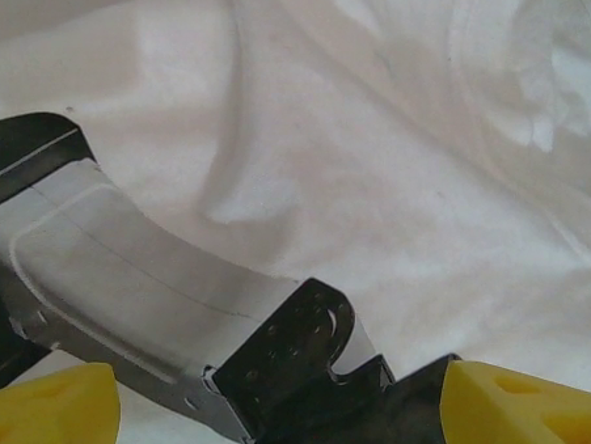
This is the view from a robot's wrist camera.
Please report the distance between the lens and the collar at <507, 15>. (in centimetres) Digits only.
20.8
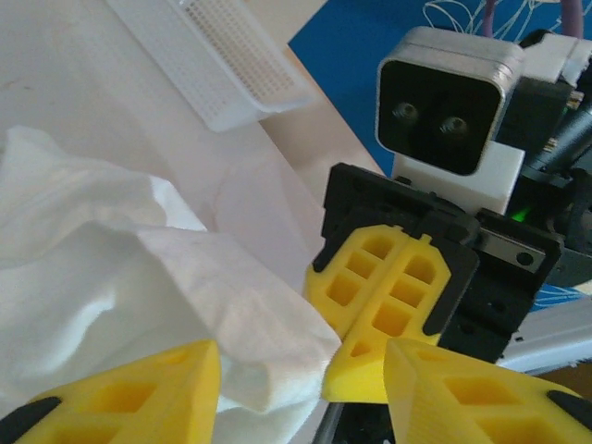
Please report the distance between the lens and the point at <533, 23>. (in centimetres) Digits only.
55.8
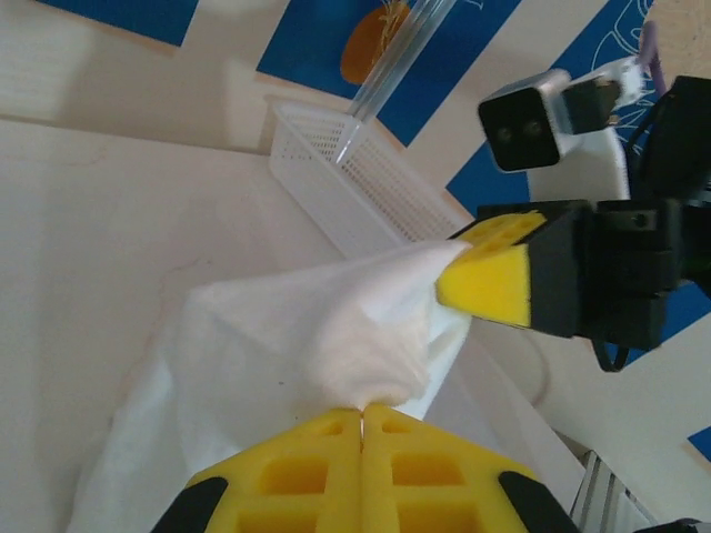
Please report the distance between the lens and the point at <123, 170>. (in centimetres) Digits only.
51.8
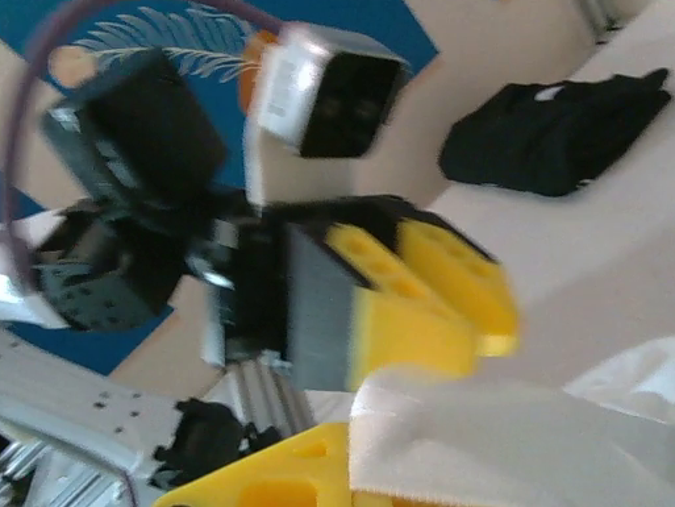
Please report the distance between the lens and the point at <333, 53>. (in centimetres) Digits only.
17.5
